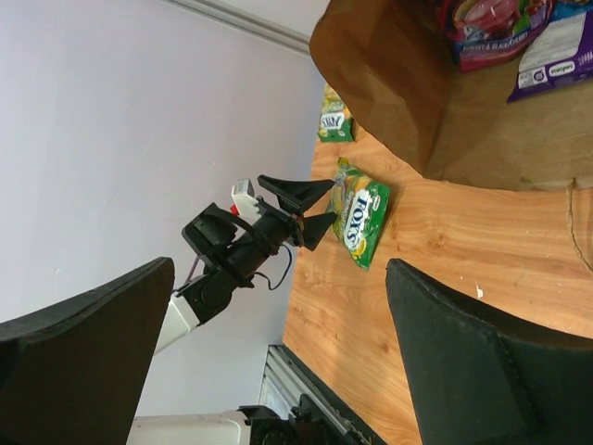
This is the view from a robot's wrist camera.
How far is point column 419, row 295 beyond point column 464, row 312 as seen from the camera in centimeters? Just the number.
2.4
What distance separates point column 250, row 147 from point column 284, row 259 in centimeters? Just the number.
27.5
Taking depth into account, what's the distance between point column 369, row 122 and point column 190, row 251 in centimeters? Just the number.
55.5
